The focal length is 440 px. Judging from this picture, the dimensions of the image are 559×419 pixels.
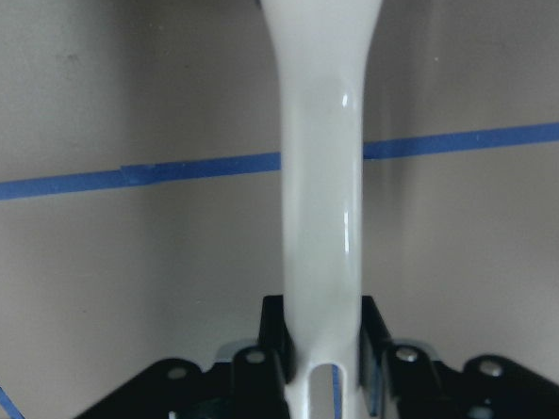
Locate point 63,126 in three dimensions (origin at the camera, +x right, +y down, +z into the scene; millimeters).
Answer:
(-99, -38, 204)

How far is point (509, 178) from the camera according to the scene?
224mm

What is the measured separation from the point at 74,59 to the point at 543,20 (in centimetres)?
19.8

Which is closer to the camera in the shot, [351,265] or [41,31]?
[351,265]

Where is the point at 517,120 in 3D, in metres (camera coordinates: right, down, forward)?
(0.113, -0.042, 0.207)

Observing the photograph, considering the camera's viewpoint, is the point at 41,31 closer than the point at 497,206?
Yes

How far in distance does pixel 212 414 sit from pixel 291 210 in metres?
0.06

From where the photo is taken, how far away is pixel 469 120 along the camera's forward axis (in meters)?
0.21

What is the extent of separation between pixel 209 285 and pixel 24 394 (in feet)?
0.56

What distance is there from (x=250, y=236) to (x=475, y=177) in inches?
4.78

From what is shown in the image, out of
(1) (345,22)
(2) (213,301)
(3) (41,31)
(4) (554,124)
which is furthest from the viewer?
(2) (213,301)

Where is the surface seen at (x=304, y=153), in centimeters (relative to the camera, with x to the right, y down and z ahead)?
(0.7, -1.6, 12.5)

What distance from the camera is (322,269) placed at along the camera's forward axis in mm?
130

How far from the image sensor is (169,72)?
192mm

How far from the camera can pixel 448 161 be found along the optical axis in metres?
0.22

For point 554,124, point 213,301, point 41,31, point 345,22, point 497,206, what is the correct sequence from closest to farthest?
point 345,22, point 41,31, point 554,124, point 497,206, point 213,301

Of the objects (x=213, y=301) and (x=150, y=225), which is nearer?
(x=150, y=225)

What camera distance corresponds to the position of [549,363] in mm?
307

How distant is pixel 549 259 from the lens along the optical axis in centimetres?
25.4

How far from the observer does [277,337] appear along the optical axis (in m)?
0.13

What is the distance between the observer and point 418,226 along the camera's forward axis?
239 millimetres

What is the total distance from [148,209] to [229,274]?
0.06m

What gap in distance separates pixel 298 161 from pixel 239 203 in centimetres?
10.6
